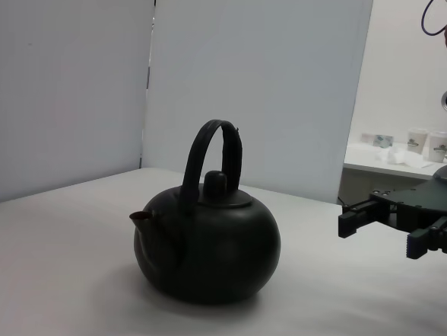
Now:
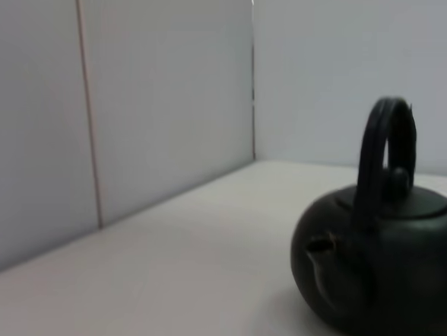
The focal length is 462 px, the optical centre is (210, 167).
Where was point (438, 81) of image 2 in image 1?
[293, 116]
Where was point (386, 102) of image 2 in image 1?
[214, 122]
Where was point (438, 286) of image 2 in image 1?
[230, 256]
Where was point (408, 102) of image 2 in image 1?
[270, 131]
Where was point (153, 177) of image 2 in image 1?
[36, 169]
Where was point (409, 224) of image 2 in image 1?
[218, 211]
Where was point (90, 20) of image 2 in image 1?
out of view
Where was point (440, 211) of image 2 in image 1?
[244, 204]
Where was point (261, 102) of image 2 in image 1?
[150, 115]
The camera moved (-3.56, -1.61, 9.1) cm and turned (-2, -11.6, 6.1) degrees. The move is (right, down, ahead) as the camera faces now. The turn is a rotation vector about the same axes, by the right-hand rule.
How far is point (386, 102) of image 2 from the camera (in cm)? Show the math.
Same point in image 1: (214, 122)
Lens distortion: small
Without the rotation = (214, 122) rotated by (2, 11.6, -6.1) degrees = (303, 99)
Shift in x = 303 - 386 = -83 px
Pixels from centre = 303 - 210 = 93 px
Depth = (focal length * move right - pixels from centre * move ahead) / shift = (462 * (-3.56) - 93 * 9.1) / (-83) = (-1644.72 - 846.3) / (-83) = -2491.02 / (-83) = 30.0 cm
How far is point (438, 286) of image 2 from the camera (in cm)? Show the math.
Same point in image 1: (230, 256)
Lens distortion: small
Without the rotation = (230, 256) rotated by (2, 11.6, -6.1) degrees = (334, 234)
Shift in x = 334 - 438 = -104 px
Pixels from centre = 334 - 210 = 124 px
Depth = (focal length * move right - pixels from centre * move ahead) / shift = (462 * (-3.56) - 124 * 9.1) / (-104) = (-1644.72 - 1128.4) / (-104) = -2773.12 / (-104) = 26.7 cm
